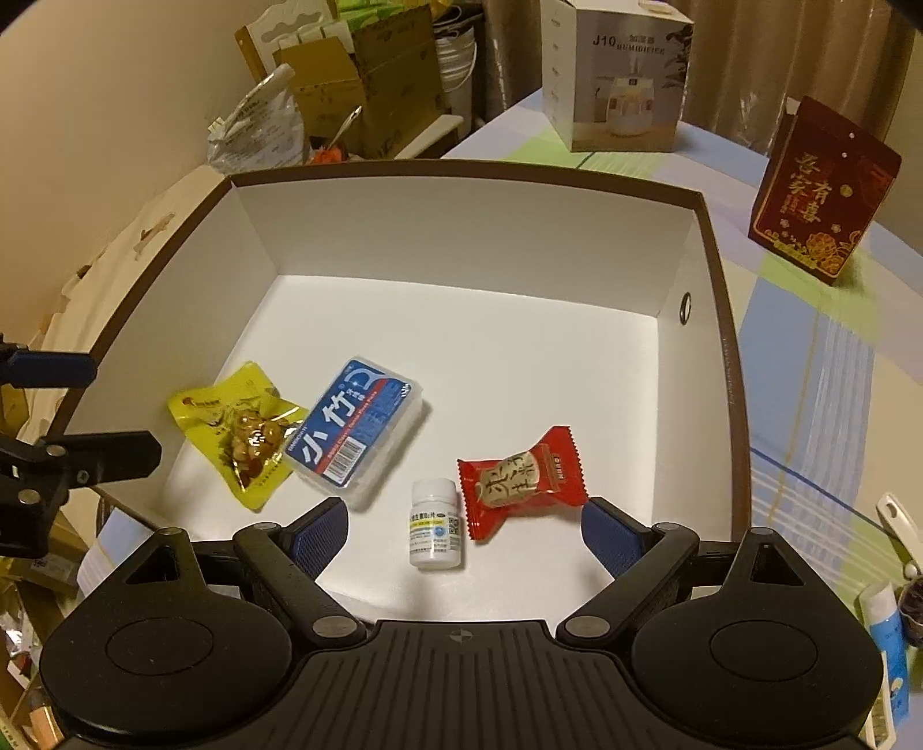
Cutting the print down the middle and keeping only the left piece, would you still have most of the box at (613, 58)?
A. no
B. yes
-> A
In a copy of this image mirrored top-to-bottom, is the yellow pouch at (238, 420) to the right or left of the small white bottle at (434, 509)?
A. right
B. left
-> B
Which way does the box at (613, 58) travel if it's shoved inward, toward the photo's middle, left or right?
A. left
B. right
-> A
